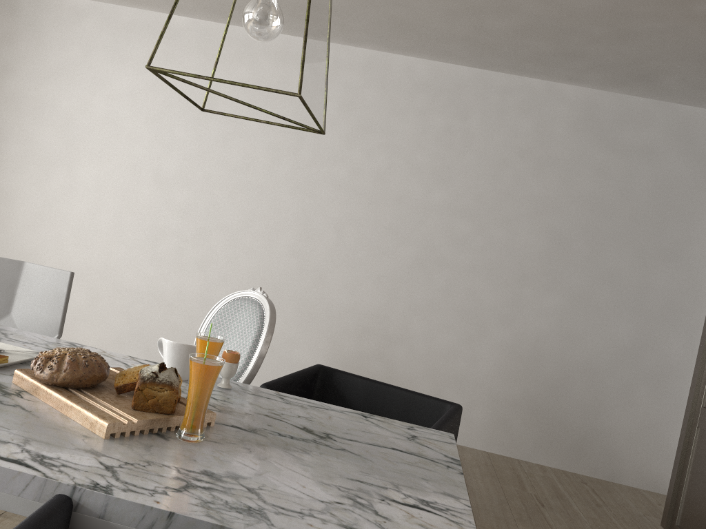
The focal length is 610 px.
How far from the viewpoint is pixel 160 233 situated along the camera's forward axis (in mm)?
4109

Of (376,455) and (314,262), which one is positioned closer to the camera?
(376,455)

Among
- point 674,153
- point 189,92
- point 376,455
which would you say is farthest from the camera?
point 189,92

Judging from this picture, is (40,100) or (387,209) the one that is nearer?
(387,209)

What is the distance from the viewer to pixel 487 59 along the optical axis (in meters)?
3.73

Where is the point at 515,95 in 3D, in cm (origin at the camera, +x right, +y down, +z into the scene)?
(103, -108, 388)

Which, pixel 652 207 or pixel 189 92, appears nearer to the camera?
pixel 652 207

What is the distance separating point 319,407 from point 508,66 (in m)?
2.84

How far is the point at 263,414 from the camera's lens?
148cm

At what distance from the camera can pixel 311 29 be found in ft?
3.91

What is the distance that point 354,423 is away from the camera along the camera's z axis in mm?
1581

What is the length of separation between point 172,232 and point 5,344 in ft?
8.48

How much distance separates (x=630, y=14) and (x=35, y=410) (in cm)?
288

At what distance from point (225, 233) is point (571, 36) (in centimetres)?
238

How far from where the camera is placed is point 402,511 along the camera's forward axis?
106cm

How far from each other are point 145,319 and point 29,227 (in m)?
1.04

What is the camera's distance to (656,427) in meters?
3.75

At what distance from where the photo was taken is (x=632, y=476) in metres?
3.76

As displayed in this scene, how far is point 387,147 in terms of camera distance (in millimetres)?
3961

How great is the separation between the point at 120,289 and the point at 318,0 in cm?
334

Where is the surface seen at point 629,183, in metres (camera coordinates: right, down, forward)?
(1.72, -0.50, 3.80)

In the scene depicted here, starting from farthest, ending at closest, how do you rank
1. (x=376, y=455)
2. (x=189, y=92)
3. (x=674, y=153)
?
(x=189, y=92) → (x=674, y=153) → (x=376, y=455)

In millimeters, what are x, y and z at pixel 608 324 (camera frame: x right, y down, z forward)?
(1587, 370, 3798)
